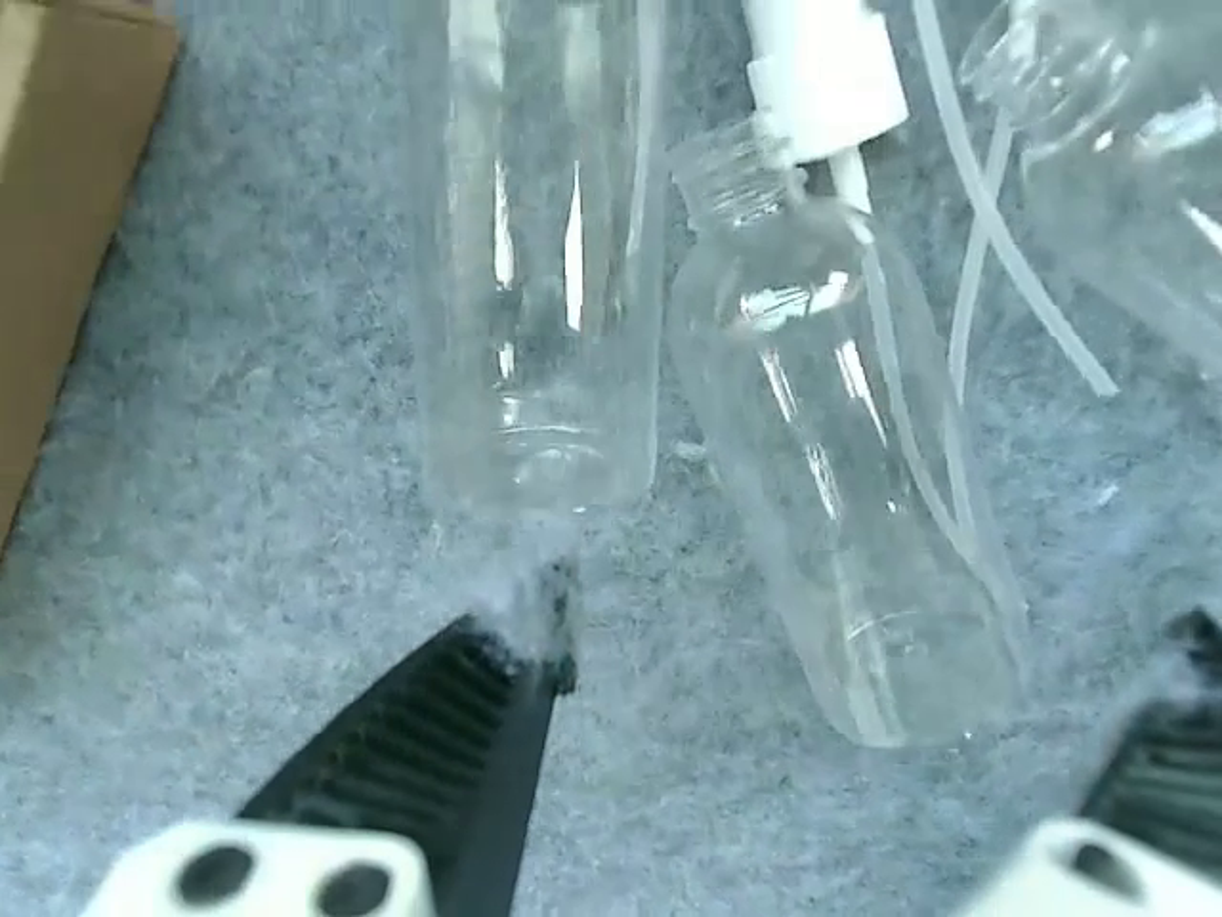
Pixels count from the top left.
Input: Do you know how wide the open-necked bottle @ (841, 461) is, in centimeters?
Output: 4.9
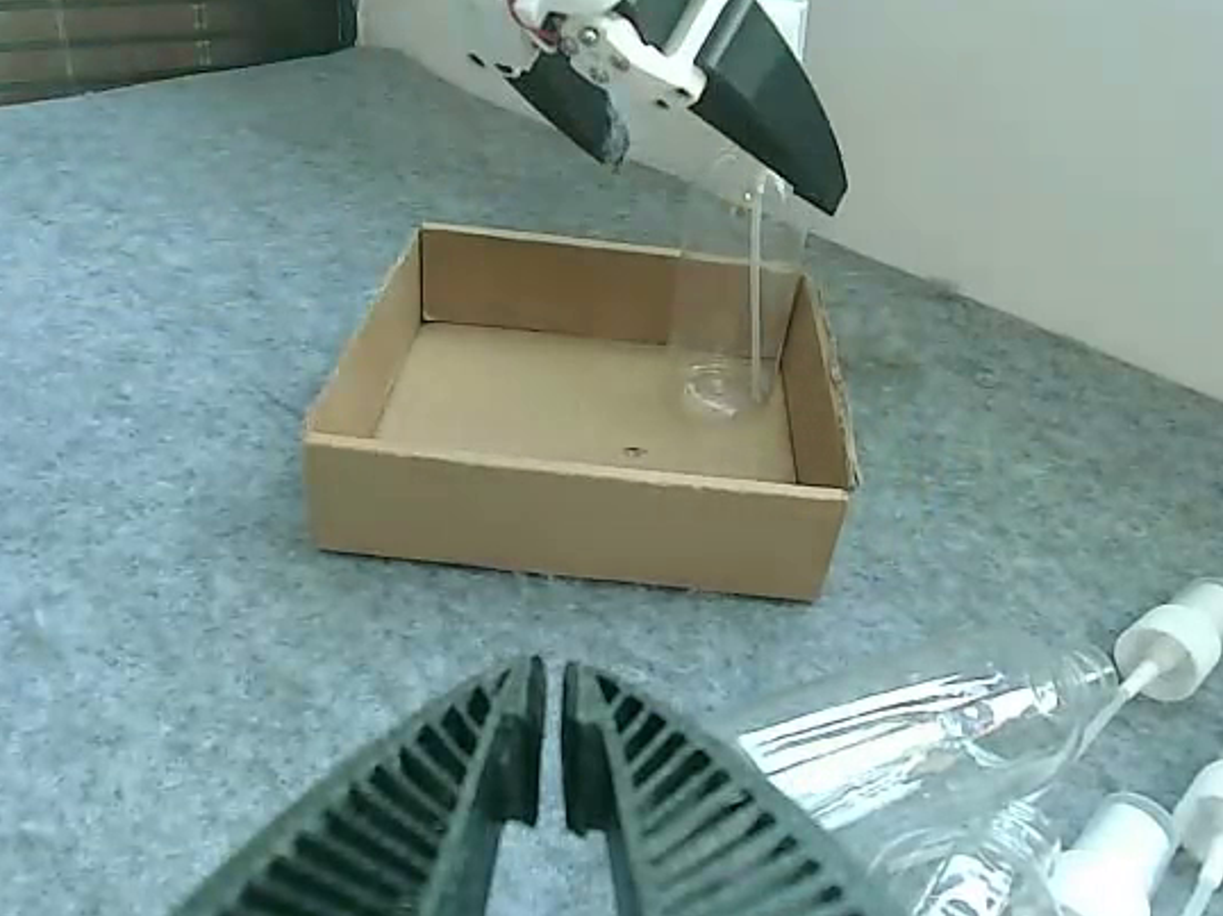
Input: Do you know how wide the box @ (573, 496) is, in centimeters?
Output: 15.7
